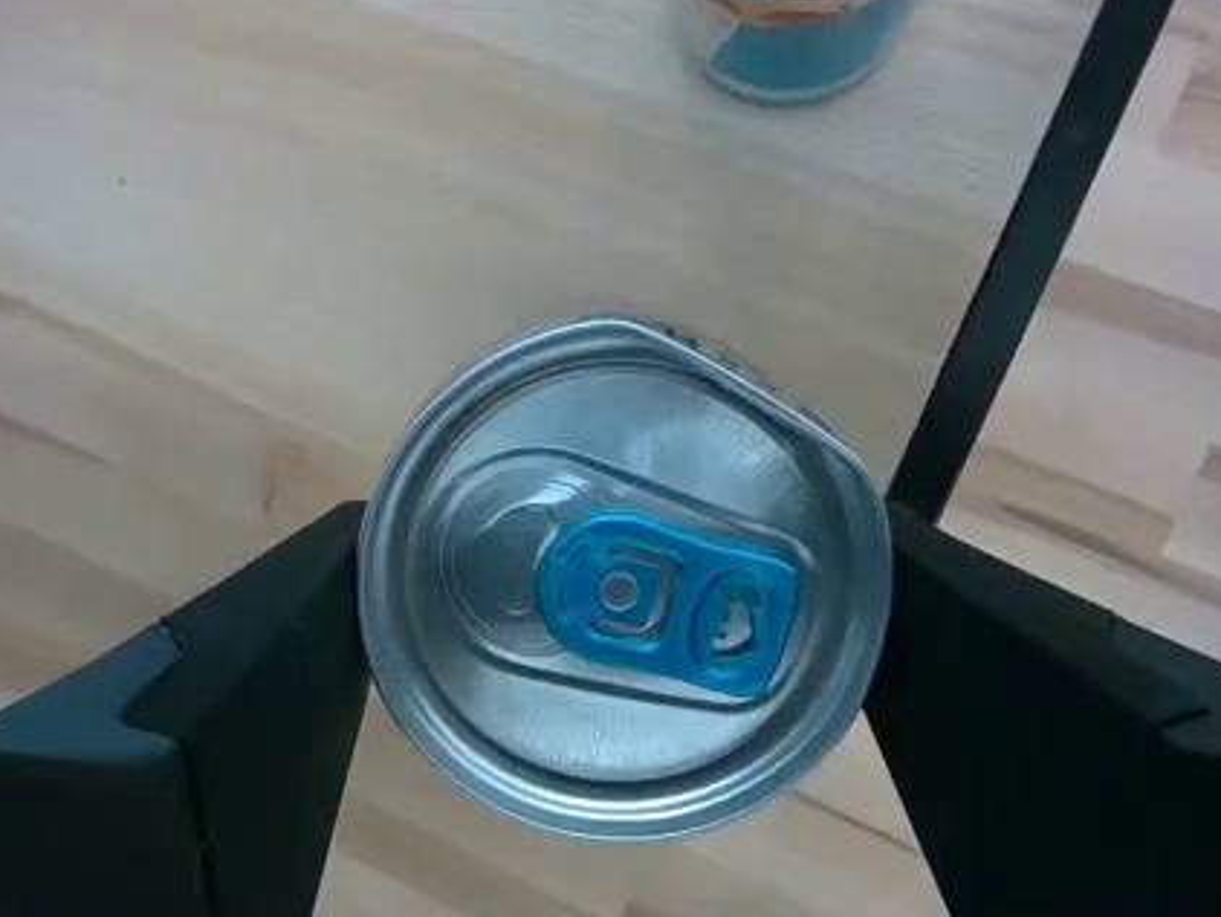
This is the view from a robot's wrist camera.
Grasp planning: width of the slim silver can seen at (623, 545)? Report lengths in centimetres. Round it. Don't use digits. Five centimetres.
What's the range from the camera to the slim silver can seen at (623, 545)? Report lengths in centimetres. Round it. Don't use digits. Nine centimetres.
